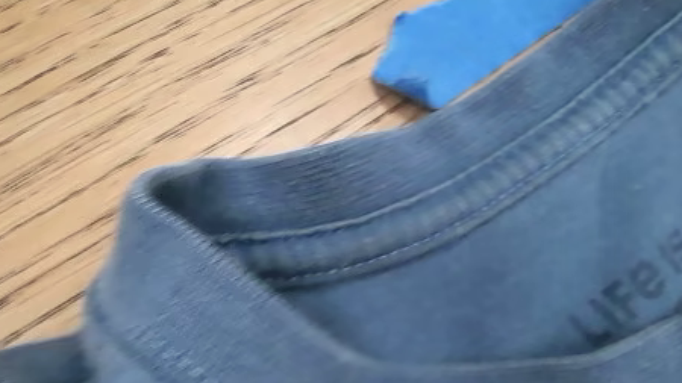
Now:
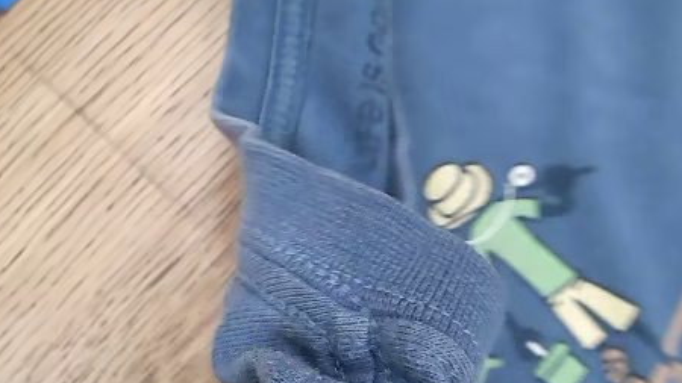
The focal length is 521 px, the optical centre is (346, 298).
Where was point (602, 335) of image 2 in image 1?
out of view
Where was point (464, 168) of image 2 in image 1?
out of view
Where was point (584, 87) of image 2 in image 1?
out of view
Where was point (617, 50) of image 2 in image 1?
out of view
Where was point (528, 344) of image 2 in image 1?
out of view
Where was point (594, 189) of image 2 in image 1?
out of view
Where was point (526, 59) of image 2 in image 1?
out of view
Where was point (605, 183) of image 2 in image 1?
out of view
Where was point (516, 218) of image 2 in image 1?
out of view
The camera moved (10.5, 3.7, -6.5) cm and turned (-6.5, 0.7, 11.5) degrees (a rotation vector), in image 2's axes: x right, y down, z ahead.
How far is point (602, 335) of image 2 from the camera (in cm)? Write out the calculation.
Same point in image 1: out of view, so can't triangulate
Depth: about 16.6 cm
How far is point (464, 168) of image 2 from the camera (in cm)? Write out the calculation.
Same point in image 1: out of view, so can't triangulate
Depth: about 16.8 cm
